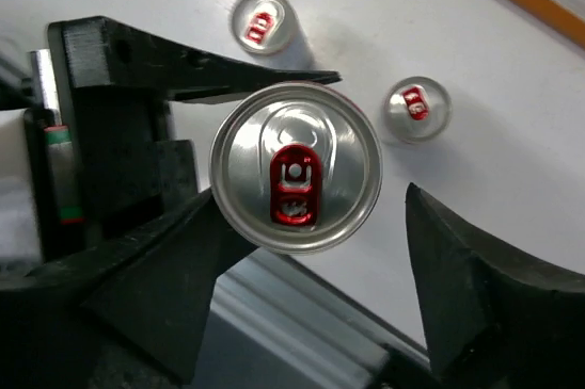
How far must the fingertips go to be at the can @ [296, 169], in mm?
I estimate 27 mm.
